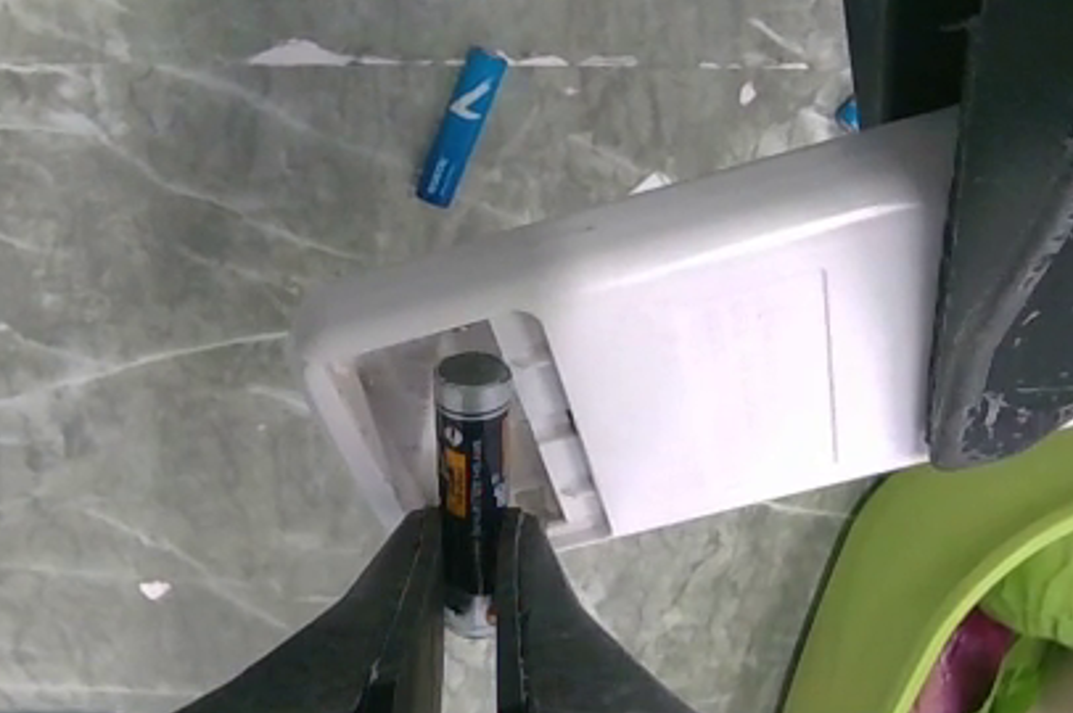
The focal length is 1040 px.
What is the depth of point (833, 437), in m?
0.14
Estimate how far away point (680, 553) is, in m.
0.44
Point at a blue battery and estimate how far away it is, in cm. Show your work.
Location: (482, 67)
Edges: (430, 201), (490, 54)
Span in the image = sqrt((490 - 430)**2 + (201 - 54)**2) = 159 px
True span ~ 4.2 cm
Depth = focal length * true span / span in the image = 1040 * 4.2 / 159 = 27.5 cm
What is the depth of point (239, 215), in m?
0.27
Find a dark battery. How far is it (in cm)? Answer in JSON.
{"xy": [471, 381], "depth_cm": 12.8}
